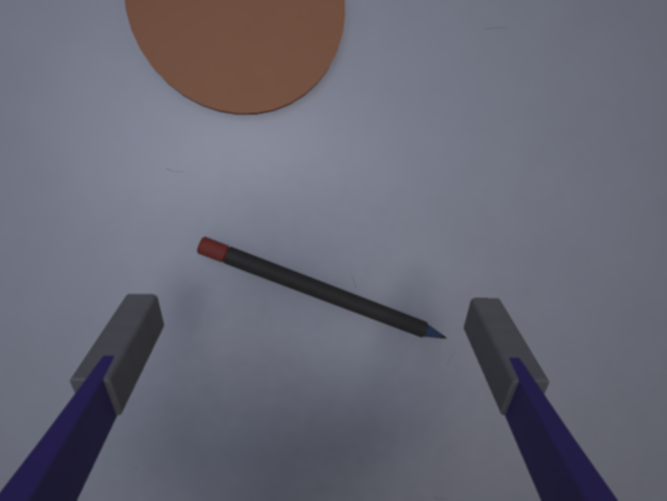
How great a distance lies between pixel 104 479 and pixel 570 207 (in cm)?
28.5

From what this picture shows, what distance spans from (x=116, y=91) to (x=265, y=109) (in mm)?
68

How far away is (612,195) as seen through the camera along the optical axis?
0.230 metres

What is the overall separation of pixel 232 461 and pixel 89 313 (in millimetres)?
105

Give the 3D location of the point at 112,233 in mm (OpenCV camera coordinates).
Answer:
(-105, -8, 192)

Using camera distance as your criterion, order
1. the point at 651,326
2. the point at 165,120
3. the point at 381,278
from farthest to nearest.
the point at 651,326
the point at 381,278
the point at 165,120

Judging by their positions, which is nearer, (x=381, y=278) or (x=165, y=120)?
(x=165, y=120)

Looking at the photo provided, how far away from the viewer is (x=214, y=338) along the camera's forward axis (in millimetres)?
205

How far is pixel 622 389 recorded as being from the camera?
246mm

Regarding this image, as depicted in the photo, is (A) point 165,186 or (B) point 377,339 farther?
(B) point 377,339

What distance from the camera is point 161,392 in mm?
204

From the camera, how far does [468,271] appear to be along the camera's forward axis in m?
0.222

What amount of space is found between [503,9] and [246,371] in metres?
0.228

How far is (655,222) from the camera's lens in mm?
237

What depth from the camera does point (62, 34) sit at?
180mm

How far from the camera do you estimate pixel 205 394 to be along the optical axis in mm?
207

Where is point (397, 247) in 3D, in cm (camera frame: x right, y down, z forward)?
(3.4, -0.1, 21.4)
